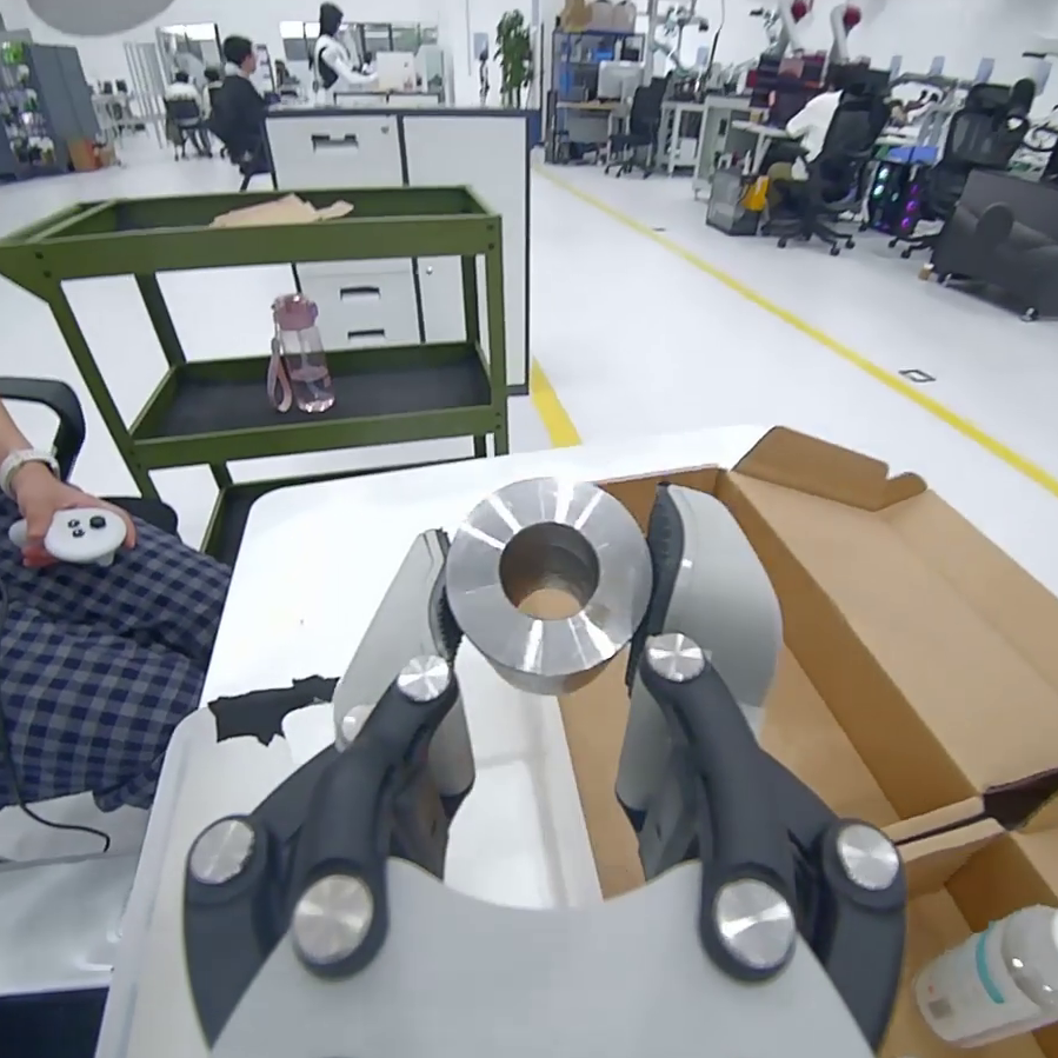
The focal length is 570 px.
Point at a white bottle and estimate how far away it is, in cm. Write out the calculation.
Location: (1040, 964)
Endpoints: (1016, 912), (1053, 1022)
Apparent size = √((1053 - 1016)² + (1022 - 912)²) = 116 px
True size ≈ 4.3 cm
Depth = focal length · true size / apparent size = 570 · 4.3 / 116 = 21.1 cm
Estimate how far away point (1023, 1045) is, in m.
0.248
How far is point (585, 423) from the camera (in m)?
1.925
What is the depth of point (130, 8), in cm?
33.6
